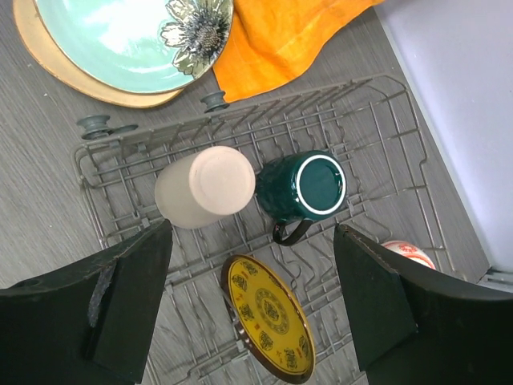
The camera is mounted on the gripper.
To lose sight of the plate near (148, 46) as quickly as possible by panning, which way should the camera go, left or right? Right.
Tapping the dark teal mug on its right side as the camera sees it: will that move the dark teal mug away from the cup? No.
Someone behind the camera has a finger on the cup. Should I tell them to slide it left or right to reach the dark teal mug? Right.
